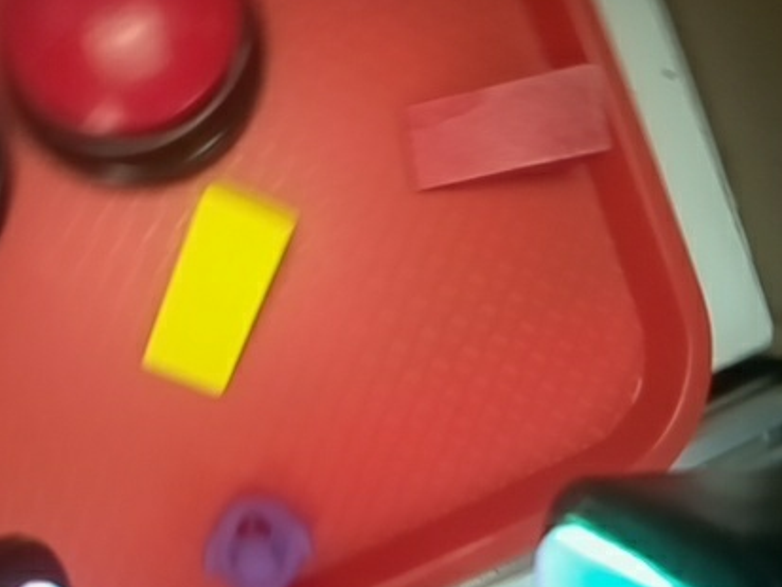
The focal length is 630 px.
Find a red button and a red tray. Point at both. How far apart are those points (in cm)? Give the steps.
Red button: at (124, 6), depth: about 17.5 cm
Red tray: at (464, 351), depth: about 22.9 cm
Difference in the image plane: about 14.8 cm
Depth difference = 22.9 - 17.5 = 5.4 cm
Straight-line distance = sqrt(difference in the image plane^2 + depth difference^2) = sqrt(14.8^2 + 5.4^2) = 15.8 cm
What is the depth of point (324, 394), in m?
0.223
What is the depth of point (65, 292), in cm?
21.2
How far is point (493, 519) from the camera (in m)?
0.221
